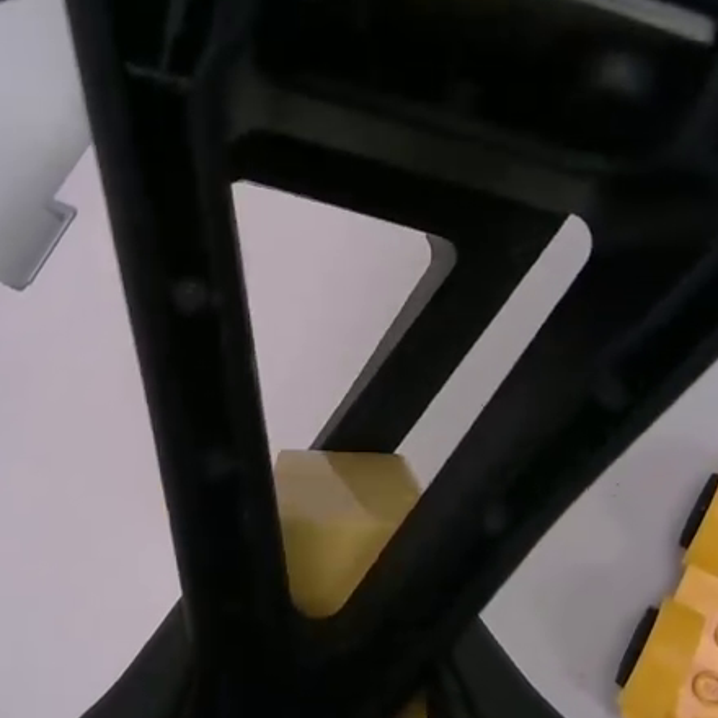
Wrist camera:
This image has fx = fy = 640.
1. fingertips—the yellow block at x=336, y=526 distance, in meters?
0.033 m.
